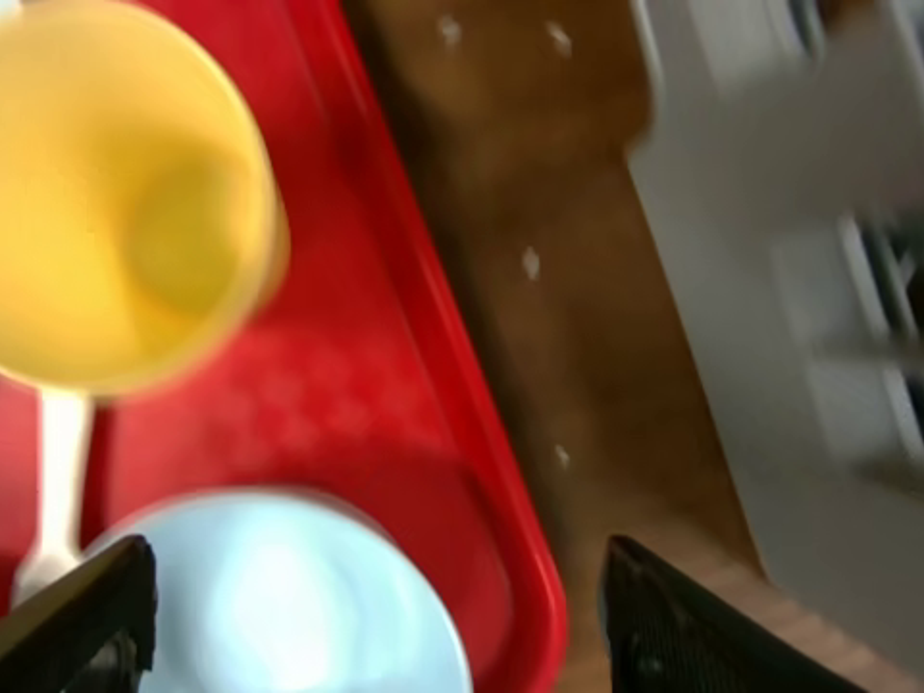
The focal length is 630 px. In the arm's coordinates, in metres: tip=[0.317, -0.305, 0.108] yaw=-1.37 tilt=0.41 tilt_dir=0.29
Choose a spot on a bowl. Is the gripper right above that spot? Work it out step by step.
Bowl: at (301, 609)
Where the gripper would land: (392, 433)
Error right in the image ≈ -0.029 m
Error up in the image ≈ -0.056 m
Image right, in the arm's axes = (cos(yaw), sin(yaw)) = (cos(-1.37), sin(-1.37)) = (0.199, -0.980)
Image up, in the arm's axes = (-sin(yaw), cos(yaw)) = (0.980, 0.199)
Move = error right * image right + error up * image up = -0.029 * (0.199, -0.980) + (-0.056) * (0.980, 0.199) = (-0.061, 0.017) m
New position = tip + move = (0.317, -0.305) + (-0.061, 0.017) = (0.256, -0.288) m
Length of the move = sqrt((-0.061)^2 + 0.017^2) = 0.063 m
Lined up (within 0.02 m)? 0.063 >= 0.02, so no
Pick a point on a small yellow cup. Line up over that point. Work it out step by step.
Small yellow cup: at (66, 258)
Where the gripper would land: (392, 433)
Error right in the image ≈ -0.081 m
Error up in the image ≈ 0.052 m
Image right, in the arm's axes = (cos(yaw), sin(yaw)) = (cos(-1.37), sin(-1.37)) = (0.199, -0.980)
Image up, in the arm's axes = (-sin(yaw), cos(yaw)) = (0.980, 0.199)
Move = error right * image right + error up * image up = -0.081 * (0.199, -0.980) + 0.052 * (0.980, 0.199) = (0.035, 0.090) m
New position = tip + move = (0.317, -0.305) + (0.035, 0.090) = (0.352, -0.215) m
Length of the move = sqrt(0.035^2 + 0.090^2) = 0.097 m
Lined up to begin with (within 0.02 m)? 0.097 >= 0.02, so no
